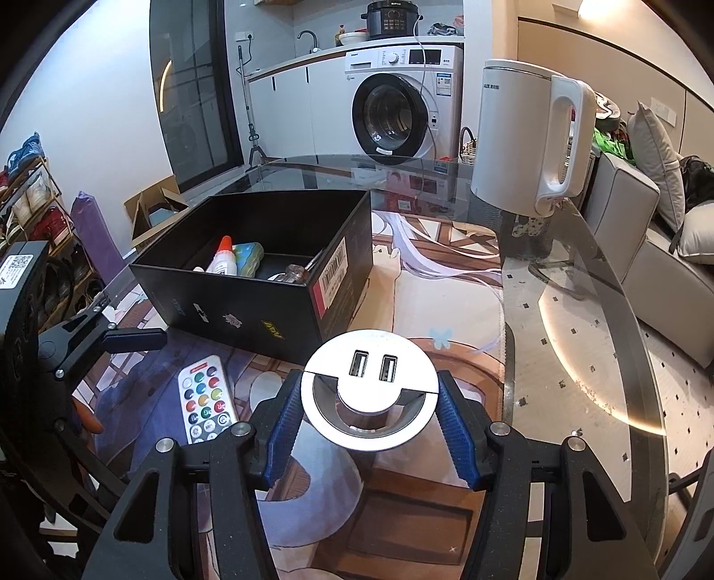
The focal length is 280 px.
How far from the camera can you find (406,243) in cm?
27.8

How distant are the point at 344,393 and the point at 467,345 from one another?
112 millimetres

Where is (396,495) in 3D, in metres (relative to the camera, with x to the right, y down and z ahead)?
(0.013, 0.098, 0.120)

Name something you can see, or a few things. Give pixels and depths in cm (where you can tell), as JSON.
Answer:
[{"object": "washing machine", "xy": [406, 107]}, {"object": "round silver USB socket", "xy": [369, 388], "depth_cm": 10.9}, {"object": "glue bottle", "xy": [222, 261], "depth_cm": 20.6}, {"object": "white electric kettle", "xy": [531, 134], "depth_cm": 25.4}, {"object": "glass table", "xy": [580, 321]}, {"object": "open black box", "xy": [286, 268]}]

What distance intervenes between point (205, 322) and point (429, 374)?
0.163 metres

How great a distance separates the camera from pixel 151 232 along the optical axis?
0.890 metres

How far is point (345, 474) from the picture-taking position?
12.9cm

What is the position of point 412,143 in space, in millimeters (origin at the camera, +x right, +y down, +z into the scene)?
(183, -727, 1038)

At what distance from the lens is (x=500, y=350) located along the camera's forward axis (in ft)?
0.591

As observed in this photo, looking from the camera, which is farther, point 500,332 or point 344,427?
point 500,332

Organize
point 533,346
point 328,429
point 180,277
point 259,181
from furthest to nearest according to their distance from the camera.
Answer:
point 259,181
point 533,346
point 180,277
point 328,429

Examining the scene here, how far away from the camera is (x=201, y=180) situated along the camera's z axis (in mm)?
1780

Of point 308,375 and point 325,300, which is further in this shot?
point 325,300

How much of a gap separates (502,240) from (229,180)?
7.839ft

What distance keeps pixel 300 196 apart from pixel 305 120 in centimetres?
179.8

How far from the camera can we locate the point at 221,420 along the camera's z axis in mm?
143

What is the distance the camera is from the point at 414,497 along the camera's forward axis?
0.118m

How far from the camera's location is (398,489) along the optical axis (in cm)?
12.2
